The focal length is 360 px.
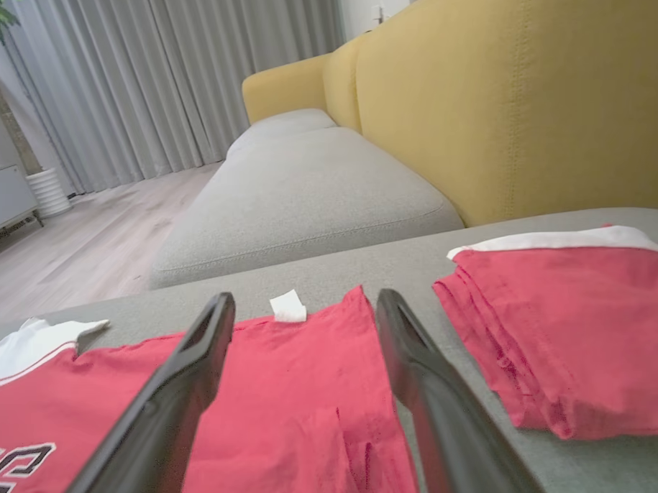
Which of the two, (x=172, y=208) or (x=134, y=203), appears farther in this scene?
(x=134, y=203)

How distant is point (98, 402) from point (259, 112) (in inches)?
112.65

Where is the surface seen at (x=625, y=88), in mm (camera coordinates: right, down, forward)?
(366, -195, 470)

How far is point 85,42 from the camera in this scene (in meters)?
3.022

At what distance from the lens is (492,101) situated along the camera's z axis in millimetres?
517

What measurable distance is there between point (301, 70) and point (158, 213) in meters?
1.426

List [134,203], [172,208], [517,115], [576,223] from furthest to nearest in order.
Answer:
[134,203] → [172,208] → [517,115] → [576,223]

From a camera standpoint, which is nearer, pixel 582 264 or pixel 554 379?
pixel 554 379

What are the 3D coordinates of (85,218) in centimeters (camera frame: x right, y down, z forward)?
(-178.5, -20.7, 249.2)

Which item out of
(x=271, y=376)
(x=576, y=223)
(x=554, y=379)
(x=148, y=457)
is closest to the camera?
(x=148, y=457)

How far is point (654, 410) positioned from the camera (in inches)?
5.97

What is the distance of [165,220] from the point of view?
6.726 ft

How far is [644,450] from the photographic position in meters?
0.160

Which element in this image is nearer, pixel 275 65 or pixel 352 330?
pixel 352 330

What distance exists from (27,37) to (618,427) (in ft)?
14.218

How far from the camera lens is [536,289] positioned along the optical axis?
0.703 ft

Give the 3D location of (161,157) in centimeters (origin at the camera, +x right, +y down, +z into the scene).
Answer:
(-165.0, -87.5, 346.4)

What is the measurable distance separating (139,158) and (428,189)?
353.3 cm

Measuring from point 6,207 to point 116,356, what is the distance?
2.825 m

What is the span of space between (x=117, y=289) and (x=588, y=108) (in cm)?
145.3

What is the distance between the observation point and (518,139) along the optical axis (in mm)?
508

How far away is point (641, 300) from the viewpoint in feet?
0.618

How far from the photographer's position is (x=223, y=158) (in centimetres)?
354.1
